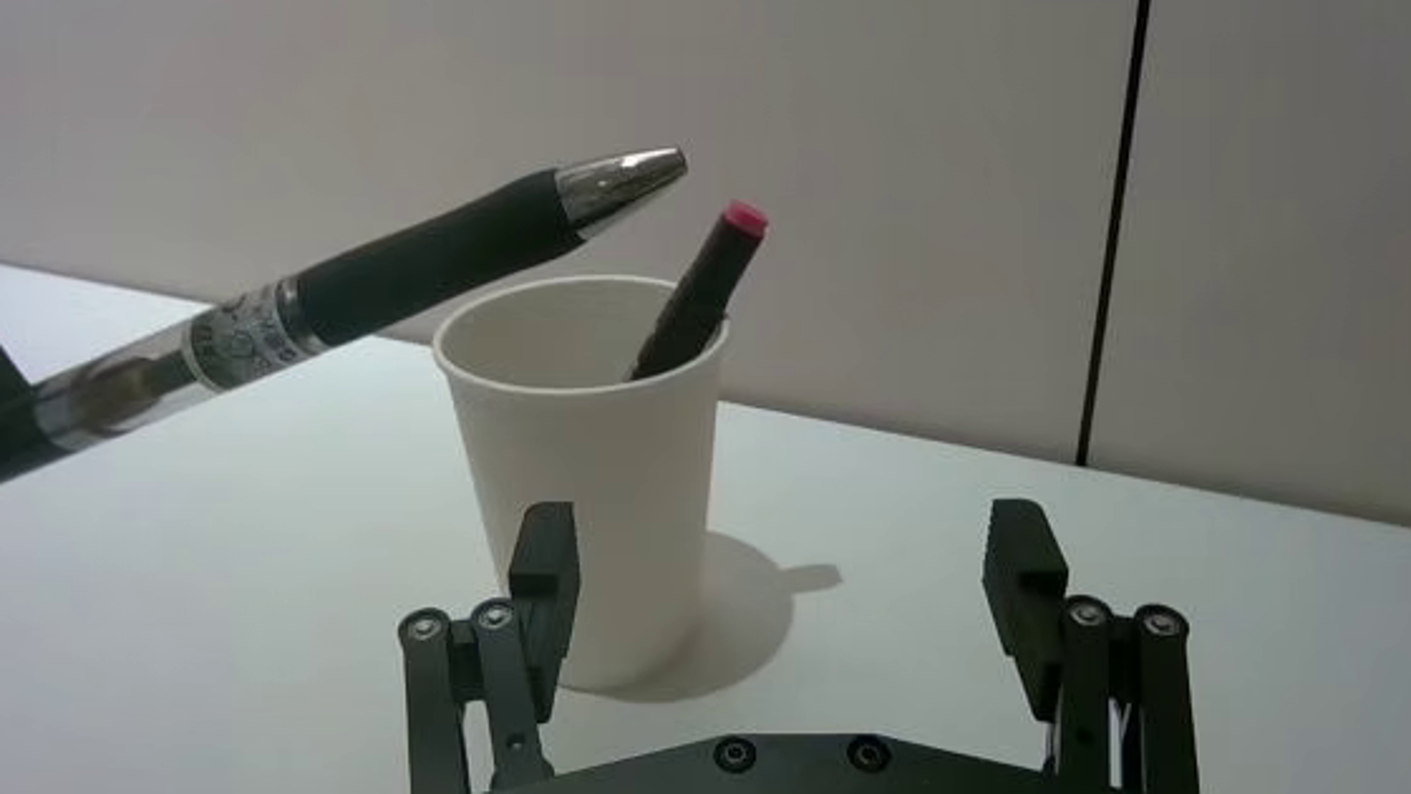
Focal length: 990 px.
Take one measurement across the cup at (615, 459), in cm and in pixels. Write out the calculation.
Real size ≈ 12.8 cm
Opposite edges: (562, 278), (672, 653)
Size in the image = sqrt((672 - 562)^2 + (653 - 278)^2) = 391 px
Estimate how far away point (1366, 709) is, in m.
0.303
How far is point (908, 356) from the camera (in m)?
0.455
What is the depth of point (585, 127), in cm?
47.4
